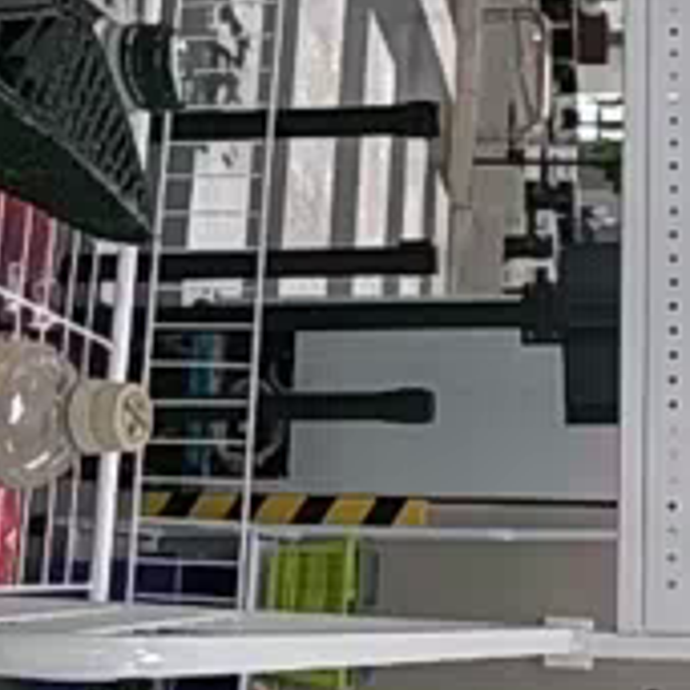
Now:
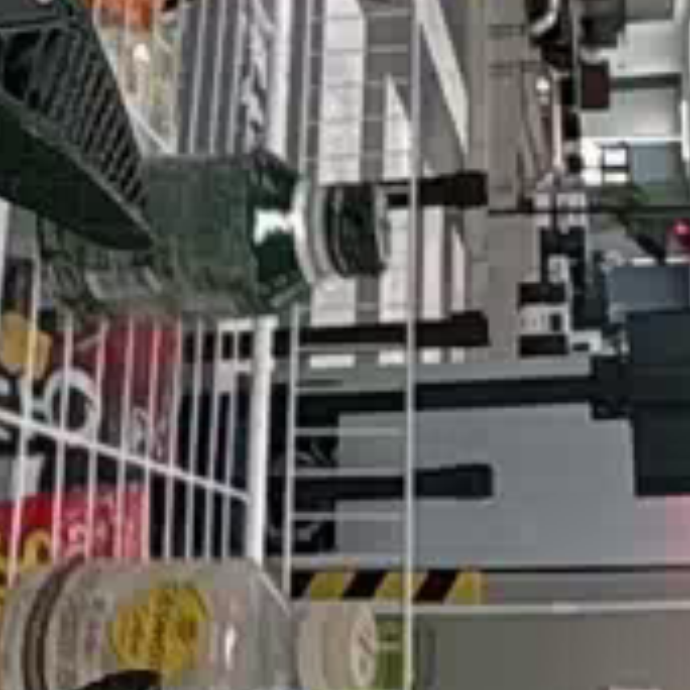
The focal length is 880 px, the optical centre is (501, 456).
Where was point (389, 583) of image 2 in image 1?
[338, 507]
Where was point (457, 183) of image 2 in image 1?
[419, 112]
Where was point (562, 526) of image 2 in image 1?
[509, 459]
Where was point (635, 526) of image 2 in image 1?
[568, 456]
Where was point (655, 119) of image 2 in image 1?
hidden
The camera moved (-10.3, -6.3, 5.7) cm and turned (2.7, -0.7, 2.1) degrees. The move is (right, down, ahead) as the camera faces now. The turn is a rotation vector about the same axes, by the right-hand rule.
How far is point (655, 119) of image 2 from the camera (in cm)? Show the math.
Match in image 1: hidden, so can't triangulate
Estimated depth: about 938.2 cm
